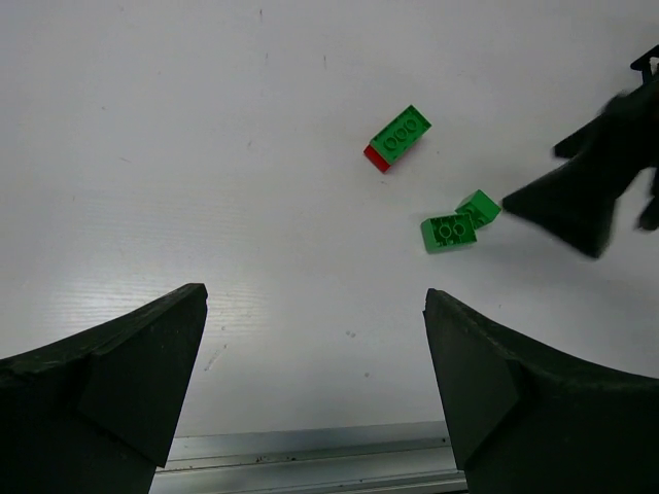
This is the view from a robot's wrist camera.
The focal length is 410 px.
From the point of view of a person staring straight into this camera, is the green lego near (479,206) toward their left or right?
left
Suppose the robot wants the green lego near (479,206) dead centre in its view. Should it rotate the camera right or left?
right
